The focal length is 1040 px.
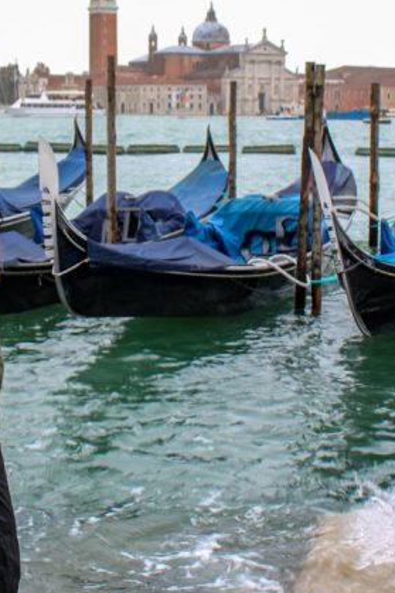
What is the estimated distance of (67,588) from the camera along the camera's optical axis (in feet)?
9.74

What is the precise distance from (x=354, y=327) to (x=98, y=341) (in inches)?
69.3

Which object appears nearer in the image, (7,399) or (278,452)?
(278,452)

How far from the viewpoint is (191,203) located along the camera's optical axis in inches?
390

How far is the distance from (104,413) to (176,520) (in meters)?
1.55

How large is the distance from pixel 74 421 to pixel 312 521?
5.47ft

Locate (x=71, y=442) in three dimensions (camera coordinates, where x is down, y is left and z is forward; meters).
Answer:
(0.63, 0.55, 4.59)

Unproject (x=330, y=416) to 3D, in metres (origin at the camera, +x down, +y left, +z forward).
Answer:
(0.56, -0.62, 5.07)

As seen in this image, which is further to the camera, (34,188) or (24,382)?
(34,188)

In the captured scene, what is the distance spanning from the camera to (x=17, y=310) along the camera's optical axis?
743cm

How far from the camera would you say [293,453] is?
446cm

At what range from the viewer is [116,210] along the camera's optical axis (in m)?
8.43

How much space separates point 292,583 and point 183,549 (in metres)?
0.43

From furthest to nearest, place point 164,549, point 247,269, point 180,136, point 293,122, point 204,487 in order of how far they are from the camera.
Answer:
1. point 293,122
2. point 180,136
3. point 247,269
4. point 204,487
5. point 164,549

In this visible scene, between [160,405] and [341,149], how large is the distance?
37628 millimetres

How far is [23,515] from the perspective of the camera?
3.60 meters

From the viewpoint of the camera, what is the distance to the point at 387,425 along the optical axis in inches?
195

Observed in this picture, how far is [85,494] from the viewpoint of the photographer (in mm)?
3863

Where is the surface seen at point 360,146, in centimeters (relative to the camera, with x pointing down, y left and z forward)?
(-610, -658, 4247)

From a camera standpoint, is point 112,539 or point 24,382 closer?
point 112,539

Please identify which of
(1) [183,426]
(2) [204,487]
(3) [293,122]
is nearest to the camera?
(2) [204,487]

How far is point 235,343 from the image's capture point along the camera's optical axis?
666cm

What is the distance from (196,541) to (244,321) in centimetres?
384
